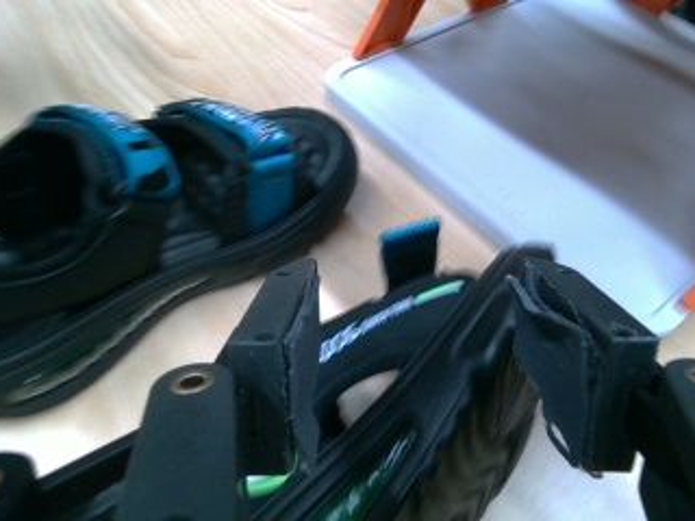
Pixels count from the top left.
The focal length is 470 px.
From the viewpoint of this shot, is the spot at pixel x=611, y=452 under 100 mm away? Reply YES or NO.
YES
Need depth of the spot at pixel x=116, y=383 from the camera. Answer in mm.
195
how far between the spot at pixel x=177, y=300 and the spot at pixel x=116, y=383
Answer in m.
0.040
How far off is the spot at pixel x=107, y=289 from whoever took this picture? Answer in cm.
17.8
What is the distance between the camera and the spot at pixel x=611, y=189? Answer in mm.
239
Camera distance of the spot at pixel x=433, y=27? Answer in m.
0.332
